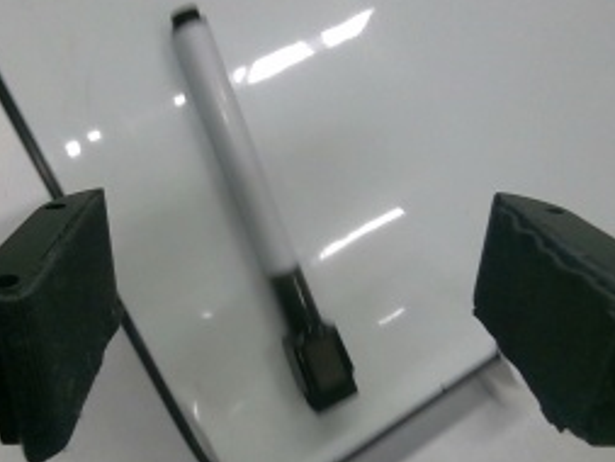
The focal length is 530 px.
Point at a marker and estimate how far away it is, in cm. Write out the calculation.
Position in the image: (312, 344)
Edges: (173, 17), (336, 401)
Size in the image = sqrt((336 - 173)^2 + (401 - 17)^2) = 417 px
Physical size: about 12.0 cm
Distance from the camera = focal length * physical size / size in the image = 530 * 12.0 / 417 = 15.3 cm
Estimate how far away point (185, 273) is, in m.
0.151
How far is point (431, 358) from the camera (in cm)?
18.1
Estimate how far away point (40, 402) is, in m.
0.077
